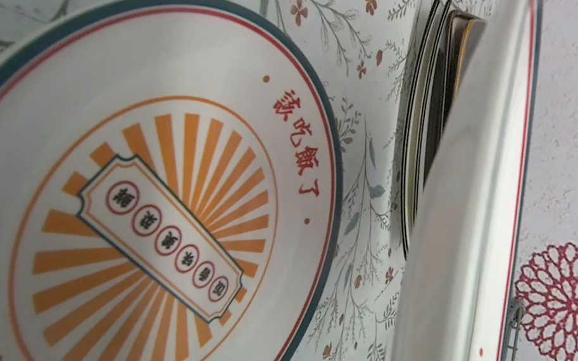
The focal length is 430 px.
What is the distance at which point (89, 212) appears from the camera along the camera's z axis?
0.551ft

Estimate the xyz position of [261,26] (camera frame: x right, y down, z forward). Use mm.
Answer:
(-10, -61, 187)

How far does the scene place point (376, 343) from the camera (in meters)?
0.412

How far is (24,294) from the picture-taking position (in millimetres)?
158

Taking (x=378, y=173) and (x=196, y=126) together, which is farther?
(x=378, y=173)

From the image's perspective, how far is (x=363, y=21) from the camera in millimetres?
304

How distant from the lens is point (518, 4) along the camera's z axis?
66 millimetres

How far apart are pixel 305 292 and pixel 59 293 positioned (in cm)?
12.6

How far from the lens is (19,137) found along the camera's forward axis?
0.146 m

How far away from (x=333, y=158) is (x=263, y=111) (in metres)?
0.057

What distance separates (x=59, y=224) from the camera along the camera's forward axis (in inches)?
6.34

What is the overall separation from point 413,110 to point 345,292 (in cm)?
15.3

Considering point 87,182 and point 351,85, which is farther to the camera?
point 351,85

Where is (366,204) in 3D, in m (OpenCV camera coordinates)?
(0.066, 0.019, 0.351)

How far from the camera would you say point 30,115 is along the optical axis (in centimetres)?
14.7

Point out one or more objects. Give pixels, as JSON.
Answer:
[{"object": "held plate", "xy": [462, 258]}]

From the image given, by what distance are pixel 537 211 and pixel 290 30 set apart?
0.490 metres
